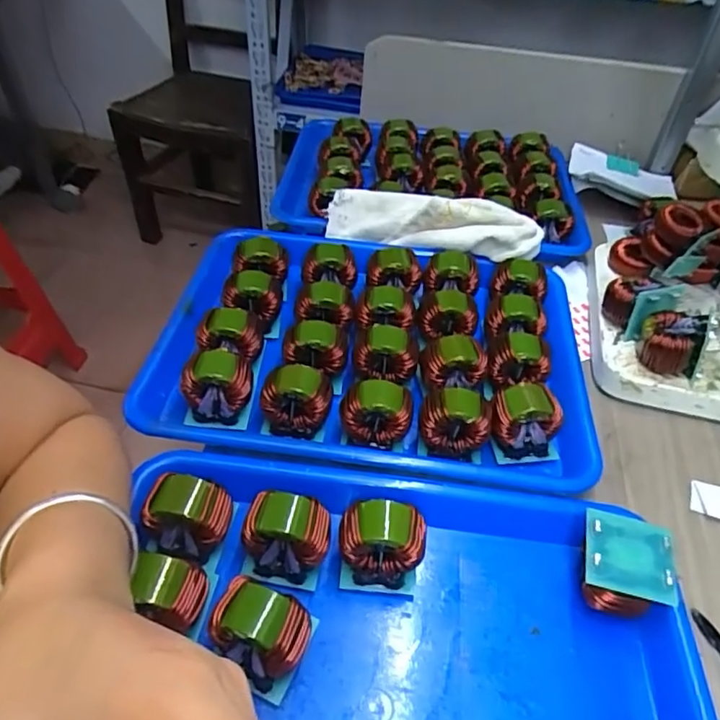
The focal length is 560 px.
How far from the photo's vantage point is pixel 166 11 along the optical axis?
6.171 feet

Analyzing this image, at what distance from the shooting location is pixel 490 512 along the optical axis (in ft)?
1.178

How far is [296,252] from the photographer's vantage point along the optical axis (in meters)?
0.548

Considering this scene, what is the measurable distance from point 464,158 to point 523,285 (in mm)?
244

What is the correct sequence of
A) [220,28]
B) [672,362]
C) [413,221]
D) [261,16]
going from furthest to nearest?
[220,28]
[261,16]
[413,221]
[672,362]

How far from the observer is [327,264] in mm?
488

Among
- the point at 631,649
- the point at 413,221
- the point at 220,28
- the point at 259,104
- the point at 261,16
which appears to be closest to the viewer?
the point at 631,649

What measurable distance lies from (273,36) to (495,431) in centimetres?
169.5

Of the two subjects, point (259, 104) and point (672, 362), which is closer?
point (672, 362)

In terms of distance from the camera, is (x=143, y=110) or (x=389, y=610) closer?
(x=389, y=610)

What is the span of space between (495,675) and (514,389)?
0.586ft

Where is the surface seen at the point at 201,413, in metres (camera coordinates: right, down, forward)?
(-0.114, 0.039, 0.404)

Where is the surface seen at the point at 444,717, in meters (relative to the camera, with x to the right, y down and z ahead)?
(0.043, 0.185, 0.290)

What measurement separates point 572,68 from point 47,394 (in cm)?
68.0

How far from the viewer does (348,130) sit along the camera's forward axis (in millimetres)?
685

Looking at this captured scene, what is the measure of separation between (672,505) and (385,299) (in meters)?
0.256

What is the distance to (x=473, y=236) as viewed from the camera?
0.518 m

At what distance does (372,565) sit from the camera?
0.328 metres

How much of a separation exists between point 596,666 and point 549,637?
27mm

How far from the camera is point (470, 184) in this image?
610 mm

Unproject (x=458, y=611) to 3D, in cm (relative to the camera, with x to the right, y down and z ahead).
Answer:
(5.8, 14.8, 32.9)

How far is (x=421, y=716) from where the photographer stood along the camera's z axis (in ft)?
0.951

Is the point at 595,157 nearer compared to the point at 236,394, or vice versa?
the point at 236,394
